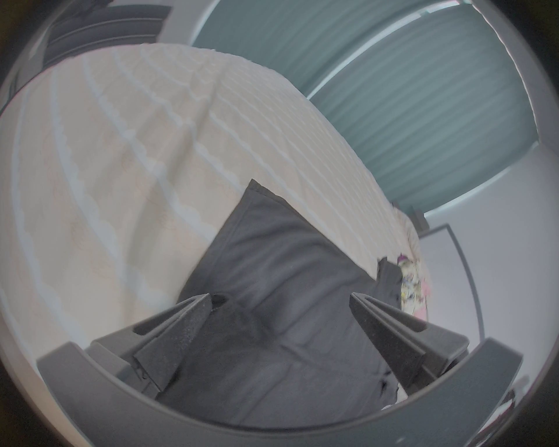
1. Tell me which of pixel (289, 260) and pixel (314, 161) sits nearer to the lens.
pixel (289, 260)
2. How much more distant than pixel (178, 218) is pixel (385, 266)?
approximately 259mm
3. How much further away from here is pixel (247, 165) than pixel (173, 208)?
approximately 87mm
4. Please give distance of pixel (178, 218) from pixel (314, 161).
approximately 354mm
